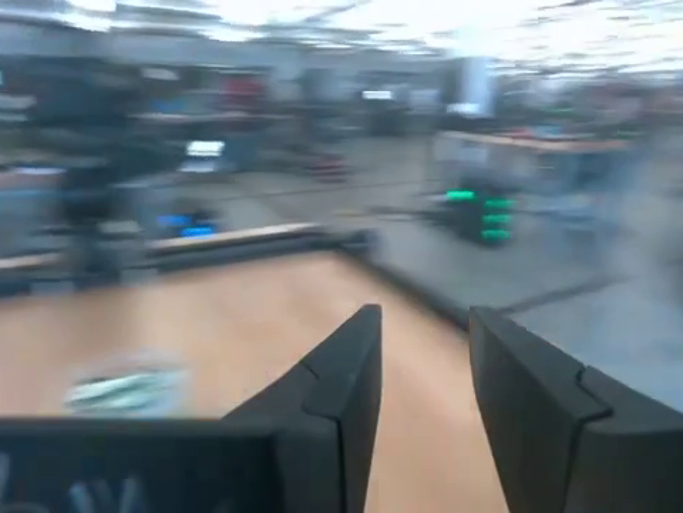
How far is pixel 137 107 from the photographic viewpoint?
1.921ft

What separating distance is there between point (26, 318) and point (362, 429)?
63.4 cm

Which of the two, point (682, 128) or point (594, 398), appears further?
point (682, 128)

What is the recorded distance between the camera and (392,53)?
3.927 metres

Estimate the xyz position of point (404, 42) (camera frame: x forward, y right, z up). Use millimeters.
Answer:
(3880, 550, 1841)

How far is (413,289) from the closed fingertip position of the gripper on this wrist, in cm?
51.1

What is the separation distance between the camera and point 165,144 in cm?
57.5

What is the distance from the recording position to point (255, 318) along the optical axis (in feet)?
1.853

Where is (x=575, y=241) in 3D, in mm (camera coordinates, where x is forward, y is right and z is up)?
(3335, 1782, 114)

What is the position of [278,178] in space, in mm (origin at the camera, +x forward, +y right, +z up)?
(4294, -574, 719)

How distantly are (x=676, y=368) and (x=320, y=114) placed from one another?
3309 mm

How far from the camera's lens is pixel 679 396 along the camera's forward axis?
67.76 inches

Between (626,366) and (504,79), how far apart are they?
2568mm

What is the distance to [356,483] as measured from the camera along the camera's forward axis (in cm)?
6.8

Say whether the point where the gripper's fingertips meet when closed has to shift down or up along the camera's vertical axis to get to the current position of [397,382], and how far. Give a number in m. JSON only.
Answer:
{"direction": "down", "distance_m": 0.100}

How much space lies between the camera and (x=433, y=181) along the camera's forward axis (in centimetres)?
412.1

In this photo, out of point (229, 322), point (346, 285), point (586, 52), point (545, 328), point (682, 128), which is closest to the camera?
point (229, 322)

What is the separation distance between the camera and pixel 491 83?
3.694 m

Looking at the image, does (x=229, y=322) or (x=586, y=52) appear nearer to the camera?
(x=229, y=322)

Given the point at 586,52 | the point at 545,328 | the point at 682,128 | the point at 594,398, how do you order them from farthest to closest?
the point at 586,52, the point at 682,128, the point at 545,328, the point at 594,398

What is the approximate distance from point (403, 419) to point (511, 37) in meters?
3.906

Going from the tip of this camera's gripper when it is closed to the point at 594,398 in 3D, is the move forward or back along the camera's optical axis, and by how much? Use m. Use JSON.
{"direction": "back", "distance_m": 0.049}

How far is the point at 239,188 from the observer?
4233 millimetres

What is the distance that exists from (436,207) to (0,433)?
391.0 centimetres

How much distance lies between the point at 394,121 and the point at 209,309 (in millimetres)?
3803

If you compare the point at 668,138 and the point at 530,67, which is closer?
the point at 668,138

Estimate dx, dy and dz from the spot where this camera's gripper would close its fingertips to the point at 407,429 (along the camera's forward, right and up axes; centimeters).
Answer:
(25.6, 3.4, -12.1)
